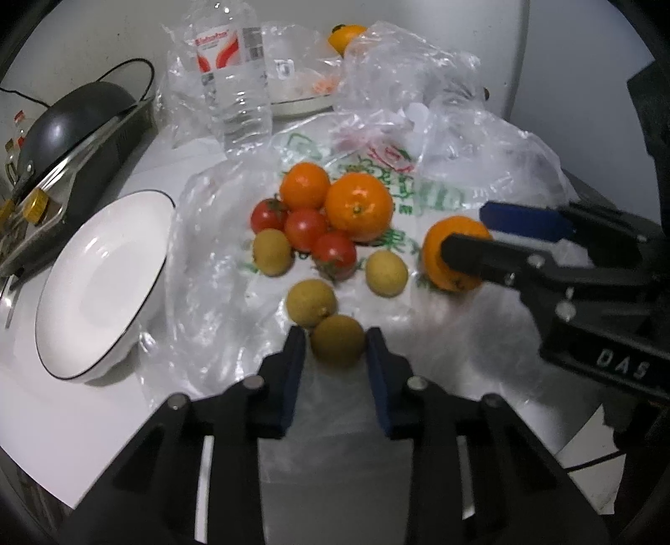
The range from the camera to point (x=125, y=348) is 0.11 metres.
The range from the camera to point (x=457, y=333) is 0.13 metres.
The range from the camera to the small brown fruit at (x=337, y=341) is 0.11 metres.
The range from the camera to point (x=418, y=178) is 0.20 metres.
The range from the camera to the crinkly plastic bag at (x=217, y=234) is 0.15 metres.
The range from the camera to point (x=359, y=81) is 0.20 metres.
